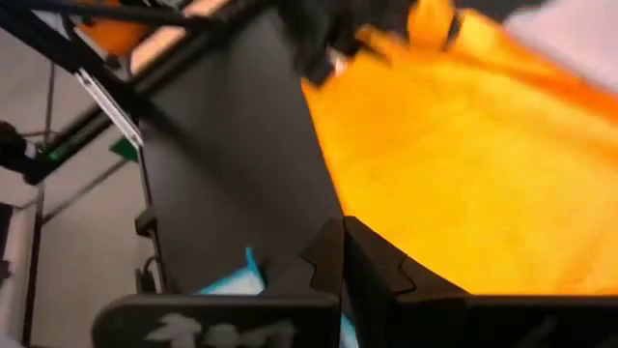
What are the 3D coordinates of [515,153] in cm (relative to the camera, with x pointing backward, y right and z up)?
(-29.7, 19.7, 2.2)

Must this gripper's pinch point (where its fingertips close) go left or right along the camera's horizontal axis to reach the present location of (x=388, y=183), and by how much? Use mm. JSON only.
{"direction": "right", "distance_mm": 75}

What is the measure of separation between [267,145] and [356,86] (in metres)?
0.142

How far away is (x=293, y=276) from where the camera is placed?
0.064 m

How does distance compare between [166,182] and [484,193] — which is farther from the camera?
[166,182]

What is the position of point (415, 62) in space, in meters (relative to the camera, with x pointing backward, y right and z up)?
(-0.384, 0.131, 0.140)

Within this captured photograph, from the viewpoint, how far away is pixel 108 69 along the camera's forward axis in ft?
1.818

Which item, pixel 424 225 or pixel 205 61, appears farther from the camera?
pixel 205 61

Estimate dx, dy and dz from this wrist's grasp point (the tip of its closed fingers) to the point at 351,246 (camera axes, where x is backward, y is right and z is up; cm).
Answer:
(2.6, 0.0, 0.0)

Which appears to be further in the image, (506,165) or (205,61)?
(205,61)

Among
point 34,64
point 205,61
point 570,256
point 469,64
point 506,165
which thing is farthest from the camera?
point 34,64

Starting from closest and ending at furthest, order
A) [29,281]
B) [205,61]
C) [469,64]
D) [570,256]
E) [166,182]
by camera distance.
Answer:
[570,256], [469,64], [166,182], [205,61], [29,281]

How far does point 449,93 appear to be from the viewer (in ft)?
1.149

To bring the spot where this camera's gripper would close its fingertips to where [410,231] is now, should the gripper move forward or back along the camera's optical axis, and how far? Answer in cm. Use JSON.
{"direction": "forward", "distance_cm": 19.8}

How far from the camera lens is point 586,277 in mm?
239

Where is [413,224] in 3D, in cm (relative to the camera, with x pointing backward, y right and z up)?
(-30.9, 10.3, -4.8)

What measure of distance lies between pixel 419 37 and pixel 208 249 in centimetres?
37.3

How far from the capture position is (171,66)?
591 mm

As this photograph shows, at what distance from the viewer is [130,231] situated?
5.544 ft

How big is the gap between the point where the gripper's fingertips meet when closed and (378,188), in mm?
239

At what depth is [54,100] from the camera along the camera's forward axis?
2744 millimetres

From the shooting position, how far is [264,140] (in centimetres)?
43.5

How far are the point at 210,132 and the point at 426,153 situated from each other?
319mm

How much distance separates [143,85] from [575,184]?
0.670m

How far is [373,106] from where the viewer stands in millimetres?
383

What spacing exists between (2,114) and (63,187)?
1676 millimetres

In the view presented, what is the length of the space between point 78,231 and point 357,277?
230.3cm
